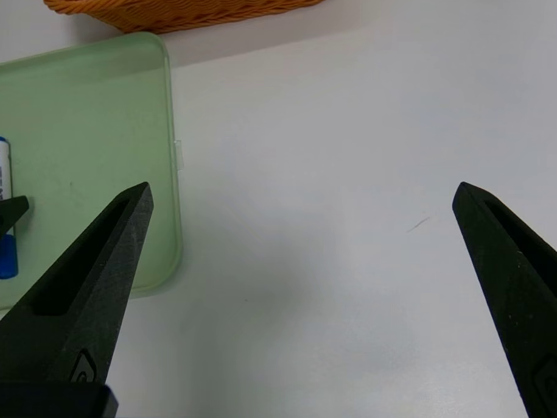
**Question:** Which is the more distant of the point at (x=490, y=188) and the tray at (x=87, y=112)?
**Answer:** tray at (x=87, y=112)

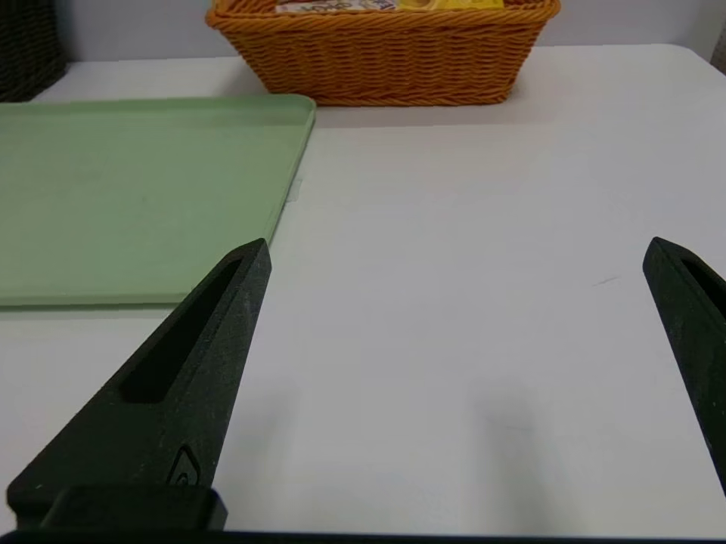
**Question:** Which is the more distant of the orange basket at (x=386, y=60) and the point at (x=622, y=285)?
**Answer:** orange basket at (x=386, y=60)

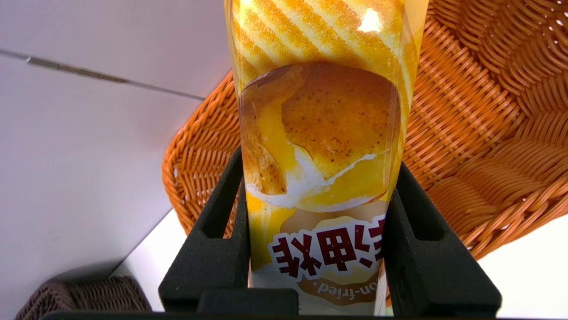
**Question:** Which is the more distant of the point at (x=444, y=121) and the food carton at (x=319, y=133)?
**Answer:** point at (x=444, y=121)

